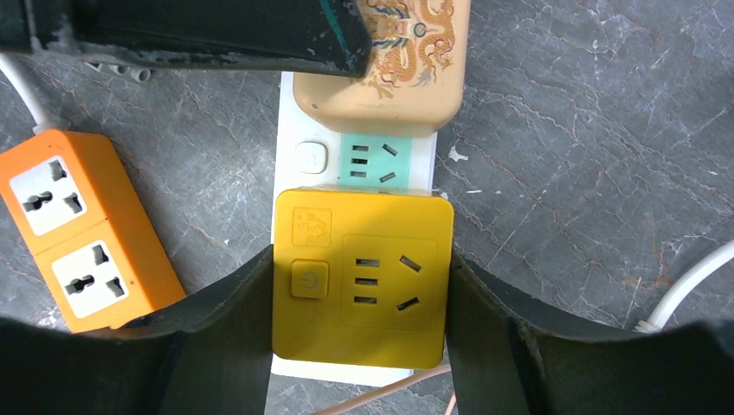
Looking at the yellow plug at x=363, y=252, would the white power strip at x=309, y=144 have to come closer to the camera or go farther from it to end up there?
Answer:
Closer
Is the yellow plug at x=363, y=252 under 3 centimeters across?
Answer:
No
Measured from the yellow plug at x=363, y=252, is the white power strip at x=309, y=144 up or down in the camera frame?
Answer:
Up
